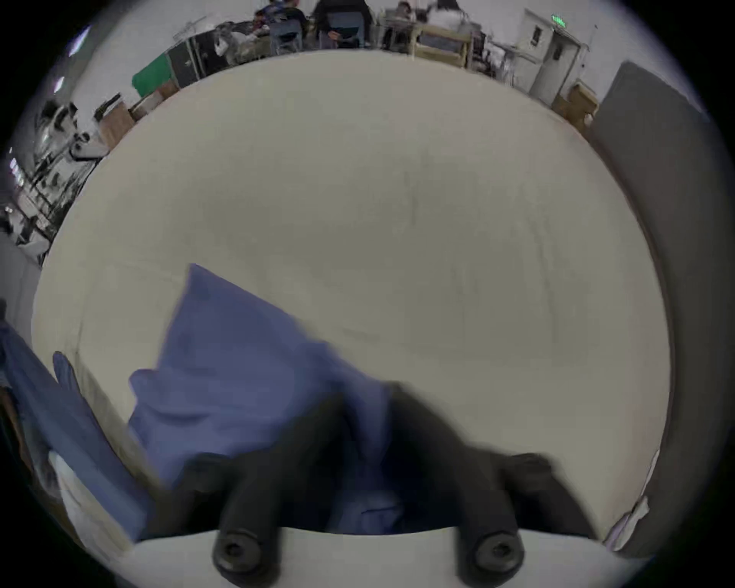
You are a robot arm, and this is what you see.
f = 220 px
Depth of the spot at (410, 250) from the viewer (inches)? Approx. 6.6 in.
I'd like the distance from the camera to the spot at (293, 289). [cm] Approx. 15.9 cm.
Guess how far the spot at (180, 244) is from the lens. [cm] Approx. 17.0 cm.
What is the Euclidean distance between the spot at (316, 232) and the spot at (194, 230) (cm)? Approx. 13.7 cm.
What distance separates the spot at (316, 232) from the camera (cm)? Approx. 16.9 cm.
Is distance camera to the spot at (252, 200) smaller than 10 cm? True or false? False.
